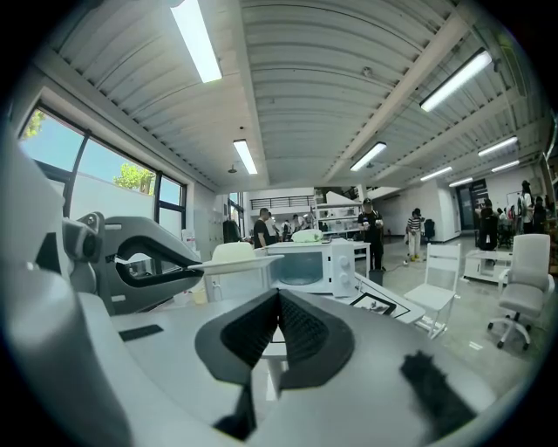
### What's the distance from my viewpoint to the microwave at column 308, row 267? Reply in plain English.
It's about 0.62 metres away.

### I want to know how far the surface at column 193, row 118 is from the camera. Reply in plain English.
The camera is 1.41 metres from the surface at column 193, row 118.

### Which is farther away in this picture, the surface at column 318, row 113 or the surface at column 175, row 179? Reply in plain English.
It would be the surface at column 175, row 179.

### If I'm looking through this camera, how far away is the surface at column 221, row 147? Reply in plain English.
2.21 metres, roughly.

